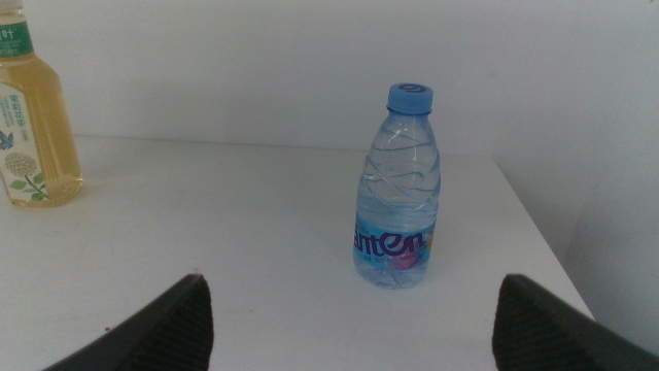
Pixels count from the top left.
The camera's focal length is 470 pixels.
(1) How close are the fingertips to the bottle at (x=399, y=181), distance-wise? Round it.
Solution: 24 cm
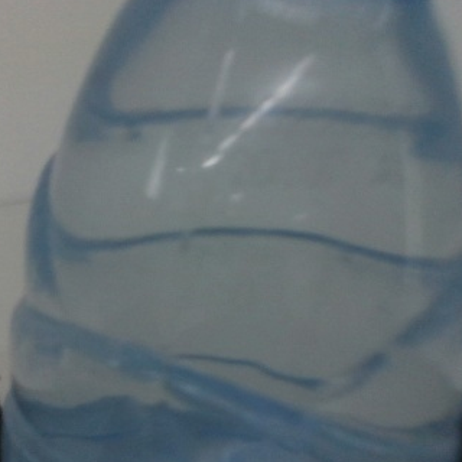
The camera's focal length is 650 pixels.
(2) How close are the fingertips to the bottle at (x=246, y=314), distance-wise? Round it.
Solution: 14 cm
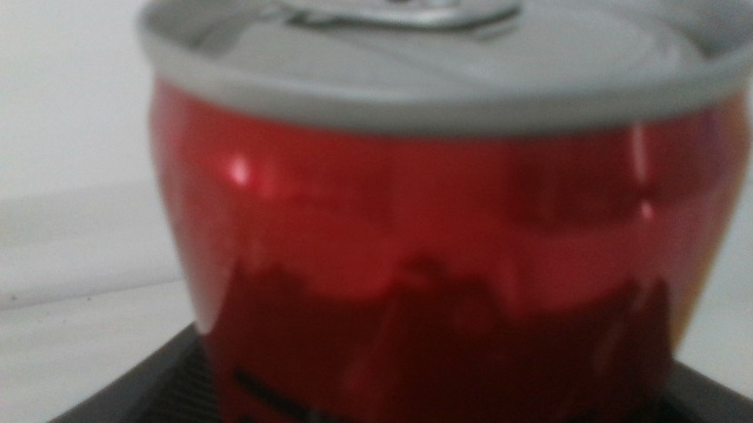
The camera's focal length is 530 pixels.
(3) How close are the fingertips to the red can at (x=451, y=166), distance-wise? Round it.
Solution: 17 cm
